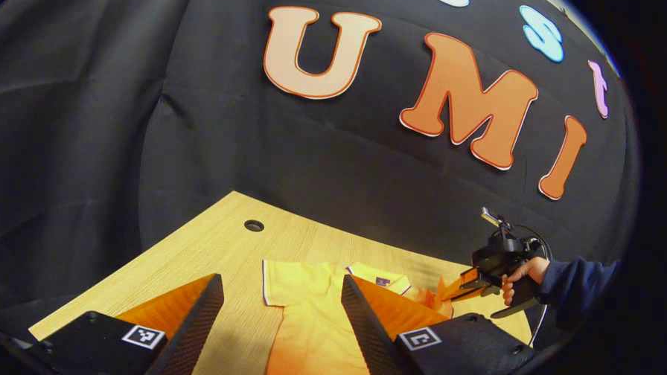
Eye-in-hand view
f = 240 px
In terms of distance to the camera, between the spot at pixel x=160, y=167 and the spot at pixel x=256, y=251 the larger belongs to the spot at pixel x=160, y=167.
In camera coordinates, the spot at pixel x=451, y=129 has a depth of sixty centimetres.
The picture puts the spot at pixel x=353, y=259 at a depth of sixty-six centimetres.
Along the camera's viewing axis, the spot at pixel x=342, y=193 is seventy-five centimetres out.
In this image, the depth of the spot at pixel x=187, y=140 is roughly sixty-seven centimetres.
